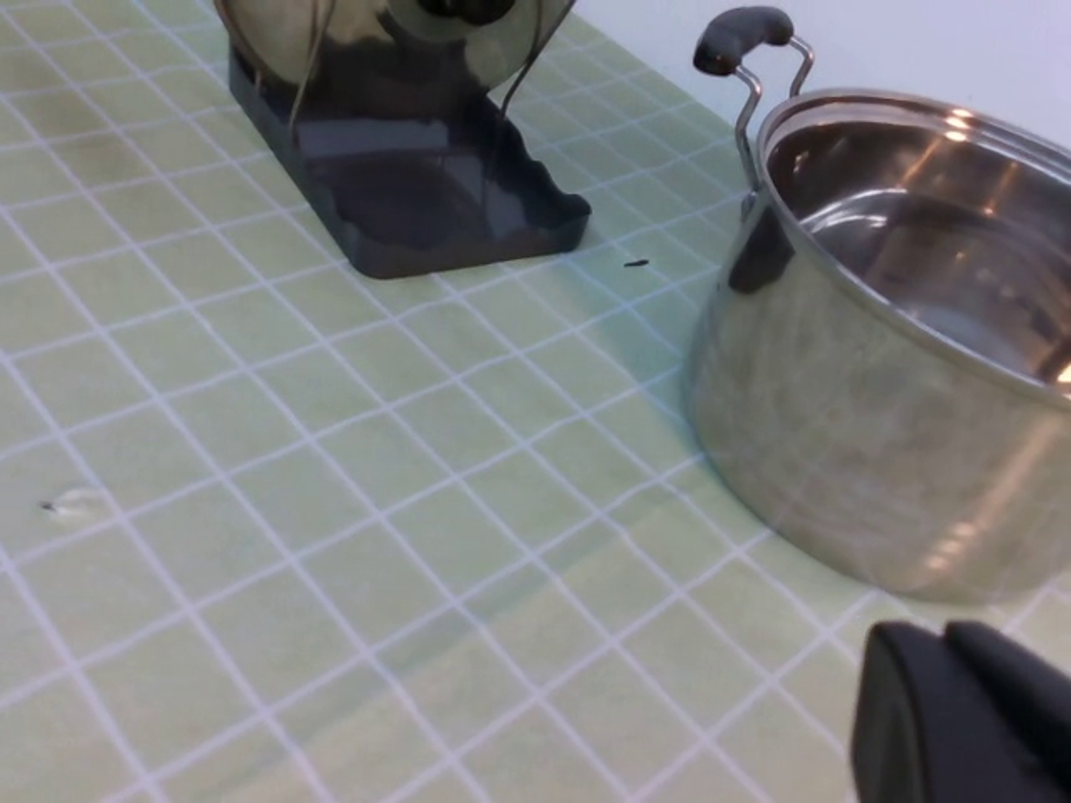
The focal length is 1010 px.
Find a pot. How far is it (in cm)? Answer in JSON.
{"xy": [904, 370], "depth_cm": 38.2}
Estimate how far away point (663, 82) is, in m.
0.764
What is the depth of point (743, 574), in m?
0.440
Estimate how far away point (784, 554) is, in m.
0.455
